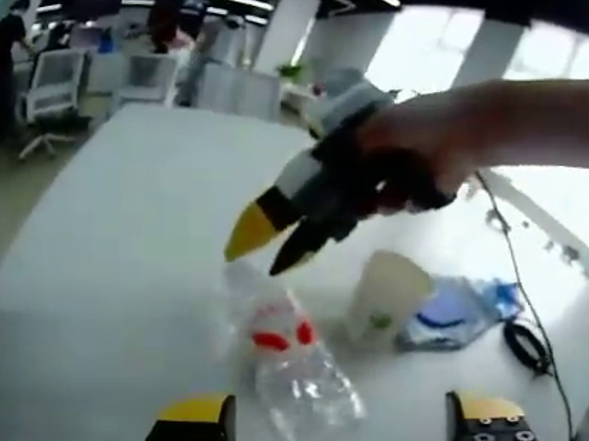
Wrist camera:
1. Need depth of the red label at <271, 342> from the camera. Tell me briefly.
Roughly 18 centimeters.
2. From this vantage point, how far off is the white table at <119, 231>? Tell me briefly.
Its depth is about 31 centimeters.
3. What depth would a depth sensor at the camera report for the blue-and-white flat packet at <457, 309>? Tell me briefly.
Depth: 36 centimeters.
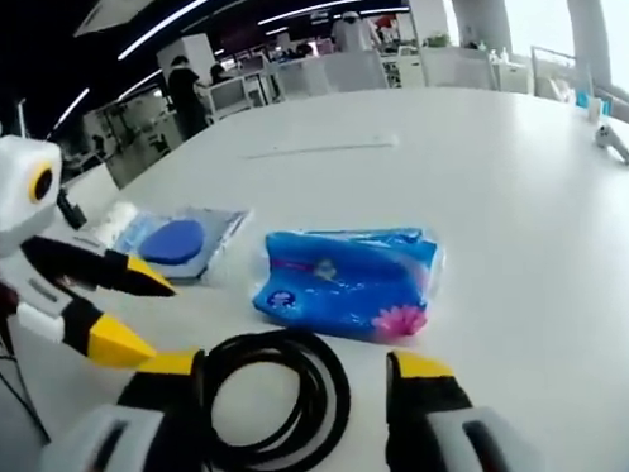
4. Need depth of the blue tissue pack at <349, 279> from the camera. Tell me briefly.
Roughly 20 centimeters.
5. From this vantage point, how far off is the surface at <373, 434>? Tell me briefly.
Its depth is about 12 centimeters.
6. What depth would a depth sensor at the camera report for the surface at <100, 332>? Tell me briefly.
Depth: 10 centimeters.
